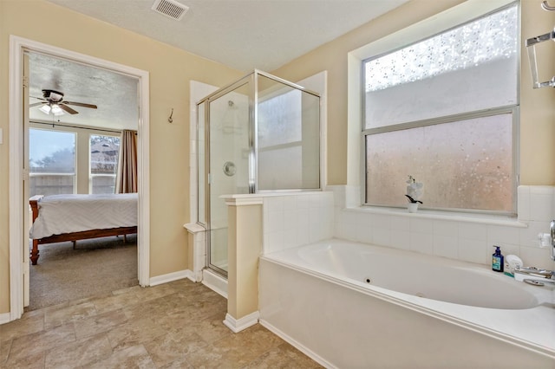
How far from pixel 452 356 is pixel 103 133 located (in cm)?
747

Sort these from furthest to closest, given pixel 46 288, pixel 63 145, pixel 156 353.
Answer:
pixel 63 145
pixel 46 288
pixel 156 353

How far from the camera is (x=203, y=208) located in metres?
2.77

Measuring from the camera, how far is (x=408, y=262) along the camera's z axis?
1.81m

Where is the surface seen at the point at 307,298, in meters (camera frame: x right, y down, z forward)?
(0.18, 0.69, 1.50)

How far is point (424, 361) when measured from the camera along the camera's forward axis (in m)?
1.03

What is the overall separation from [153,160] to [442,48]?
9.23 feet

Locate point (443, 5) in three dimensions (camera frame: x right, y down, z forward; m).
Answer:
(1.22, -1.32, 1.81)

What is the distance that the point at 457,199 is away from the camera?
6.28ft

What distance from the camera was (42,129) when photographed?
538 cm

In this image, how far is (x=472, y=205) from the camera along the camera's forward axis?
6.07 ft

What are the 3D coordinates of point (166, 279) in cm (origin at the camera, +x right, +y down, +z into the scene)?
(-118, 100, 261)

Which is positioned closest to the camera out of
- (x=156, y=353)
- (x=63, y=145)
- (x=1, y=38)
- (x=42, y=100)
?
(x=156, y=353)

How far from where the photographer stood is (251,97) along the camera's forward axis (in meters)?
2.10

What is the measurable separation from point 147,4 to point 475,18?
255cm

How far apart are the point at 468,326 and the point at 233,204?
1.38 metres

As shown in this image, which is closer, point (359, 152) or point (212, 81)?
point (359, 152)

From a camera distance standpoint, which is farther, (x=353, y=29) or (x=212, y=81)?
(x=212, y=81)

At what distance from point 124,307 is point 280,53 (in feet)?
9.57

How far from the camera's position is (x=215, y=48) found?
105 inches

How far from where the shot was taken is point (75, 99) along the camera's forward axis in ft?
13.7

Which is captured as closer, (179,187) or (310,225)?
(310,225)

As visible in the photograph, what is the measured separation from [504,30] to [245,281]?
255cm
